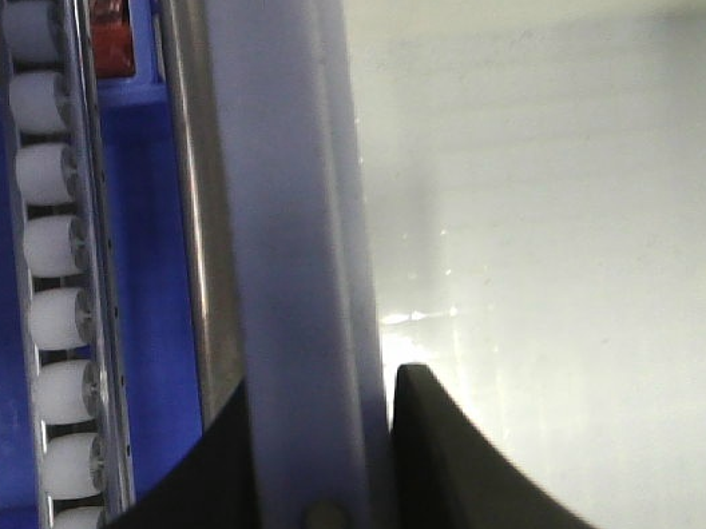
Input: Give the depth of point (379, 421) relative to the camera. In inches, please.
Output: 3.6
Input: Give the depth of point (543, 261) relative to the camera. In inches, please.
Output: 11.9
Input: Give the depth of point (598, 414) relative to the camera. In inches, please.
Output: 11.9
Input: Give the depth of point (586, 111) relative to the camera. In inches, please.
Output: 12.1
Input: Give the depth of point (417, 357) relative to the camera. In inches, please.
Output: 11.8
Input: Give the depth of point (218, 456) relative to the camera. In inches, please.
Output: 3.4
